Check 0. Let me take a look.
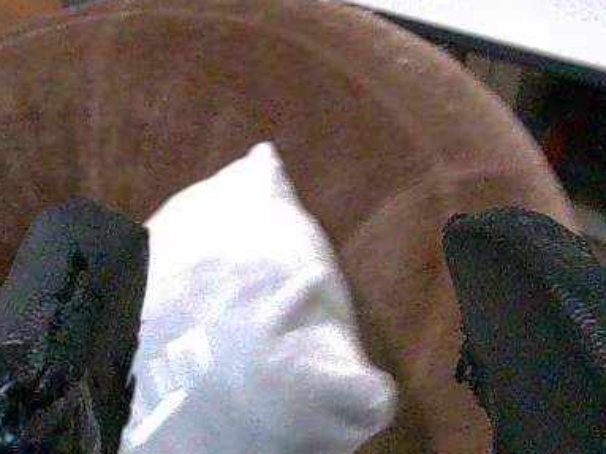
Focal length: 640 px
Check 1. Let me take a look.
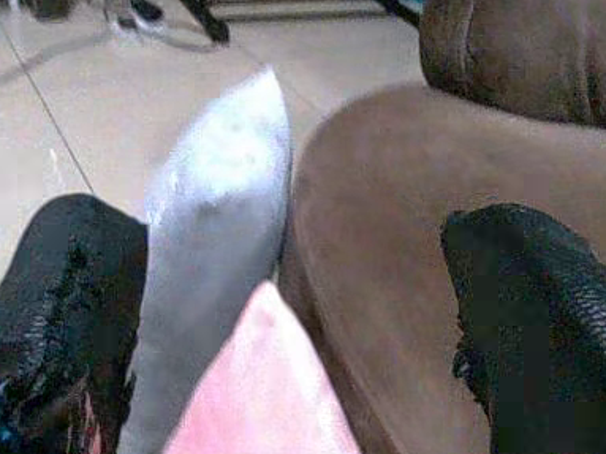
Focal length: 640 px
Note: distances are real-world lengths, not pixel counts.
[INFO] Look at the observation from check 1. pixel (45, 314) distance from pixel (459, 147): 21.9 in.
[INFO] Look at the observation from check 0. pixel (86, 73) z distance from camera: 28.5 in.
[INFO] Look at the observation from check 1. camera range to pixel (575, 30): 26.9 in.
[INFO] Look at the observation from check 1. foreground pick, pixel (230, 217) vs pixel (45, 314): Pixel (45, 314).
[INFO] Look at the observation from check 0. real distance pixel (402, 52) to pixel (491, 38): 3.5 in.
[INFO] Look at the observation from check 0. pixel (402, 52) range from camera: 21.6 in.
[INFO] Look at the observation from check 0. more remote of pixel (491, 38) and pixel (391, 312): Pixel (491, 38).
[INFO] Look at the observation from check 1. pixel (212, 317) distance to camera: 24.1 in.
